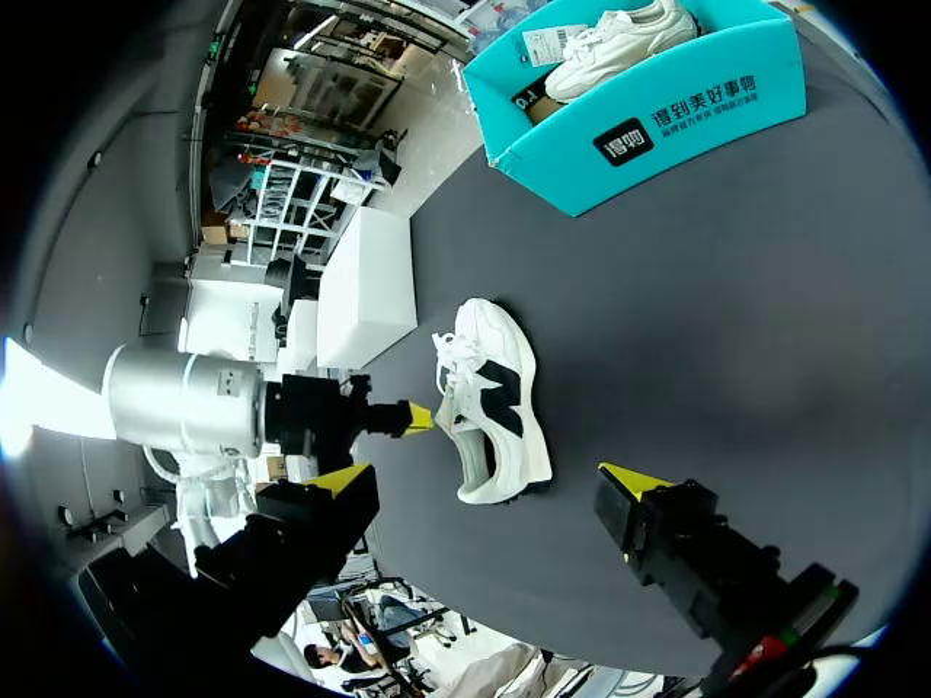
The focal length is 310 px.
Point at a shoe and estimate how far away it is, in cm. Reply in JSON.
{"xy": [489, 362], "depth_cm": 40.1}
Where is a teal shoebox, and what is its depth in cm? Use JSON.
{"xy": [650, 134], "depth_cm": 21.9}
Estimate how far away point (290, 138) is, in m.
2.07
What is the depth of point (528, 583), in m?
0.40
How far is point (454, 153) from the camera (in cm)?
201.6
